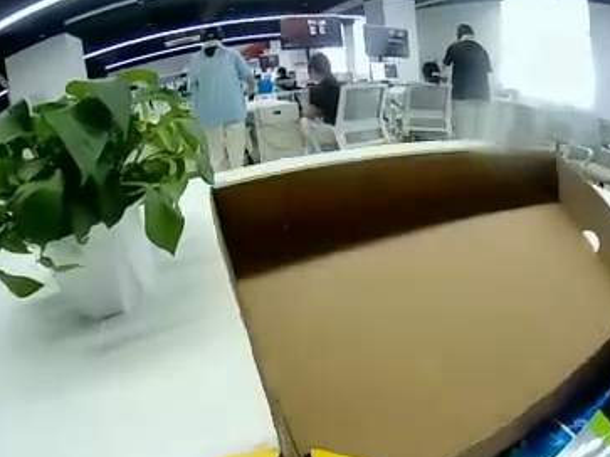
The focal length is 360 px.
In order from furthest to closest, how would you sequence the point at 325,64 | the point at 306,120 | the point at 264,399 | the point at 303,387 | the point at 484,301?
the point at 306,120 > the point at 325,64 > the point at 264,399 > the point at 484,301 > the point at 303,387

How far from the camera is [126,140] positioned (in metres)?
0.333

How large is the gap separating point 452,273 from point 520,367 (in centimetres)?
7.9

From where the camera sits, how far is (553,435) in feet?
0.521

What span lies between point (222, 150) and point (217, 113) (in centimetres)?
30.6

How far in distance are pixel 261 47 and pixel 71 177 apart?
651.3 cm

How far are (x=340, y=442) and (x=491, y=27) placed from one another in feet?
19.398

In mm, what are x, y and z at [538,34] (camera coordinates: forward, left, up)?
(3552, -3141, 2833)

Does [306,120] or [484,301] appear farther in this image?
[306,120]

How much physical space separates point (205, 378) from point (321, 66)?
8.907ft

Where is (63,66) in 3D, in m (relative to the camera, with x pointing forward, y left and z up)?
(3.886, 3.419, 2.543)

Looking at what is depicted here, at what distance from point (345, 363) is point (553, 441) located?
0.155 meters

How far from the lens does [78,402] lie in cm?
26.9

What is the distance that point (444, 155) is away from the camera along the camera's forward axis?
0.839 ft

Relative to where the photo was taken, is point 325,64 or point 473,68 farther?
point 473,68

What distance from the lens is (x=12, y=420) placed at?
23.7 cm

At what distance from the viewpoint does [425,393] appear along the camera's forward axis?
0.165 meters

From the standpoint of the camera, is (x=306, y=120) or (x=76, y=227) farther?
(x=306, y=120)

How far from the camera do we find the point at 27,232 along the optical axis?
26.1 centimetres

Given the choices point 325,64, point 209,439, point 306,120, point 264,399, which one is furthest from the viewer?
point 306,120

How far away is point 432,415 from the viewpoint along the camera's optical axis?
155mm

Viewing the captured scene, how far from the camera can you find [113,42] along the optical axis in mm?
4898

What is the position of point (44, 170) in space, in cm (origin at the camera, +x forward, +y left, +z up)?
(26.9, 24.5, 6.7)
